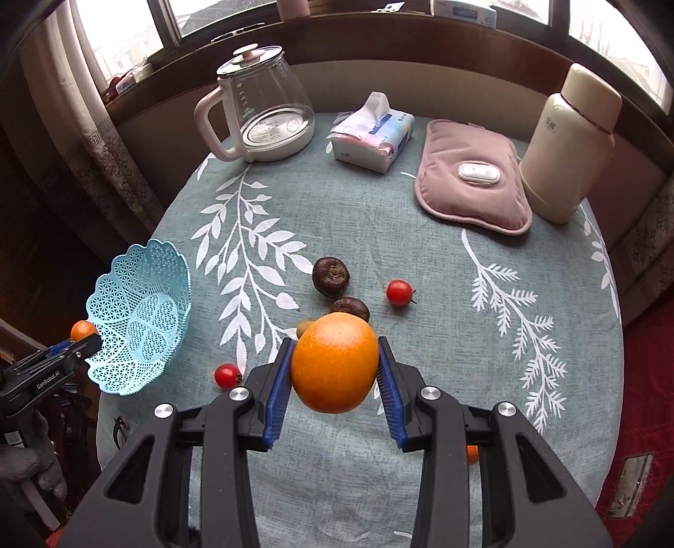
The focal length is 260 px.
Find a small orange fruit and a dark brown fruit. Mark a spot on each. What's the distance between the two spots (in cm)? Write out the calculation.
Small orange fruit: pixel (335, 356), depth ≈ 9.4 cm
Dark brown fruit: pixel (331, 276), depth ≈ 27.3 cm
Difference in the image plane ≈ 3.1 cm
Depth difference = 27.3 - 9.4 = 17.9 cm
Straight-line distance = sqrt(difference in the image plane^2 + depth difference^2) = sqrt(3.1^2 + 17.9^2) = 18.2 cm
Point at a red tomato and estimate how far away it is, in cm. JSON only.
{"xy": [228, 375], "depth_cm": 23.9}
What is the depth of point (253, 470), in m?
0.207
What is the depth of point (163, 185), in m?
0.882
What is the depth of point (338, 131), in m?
0.352
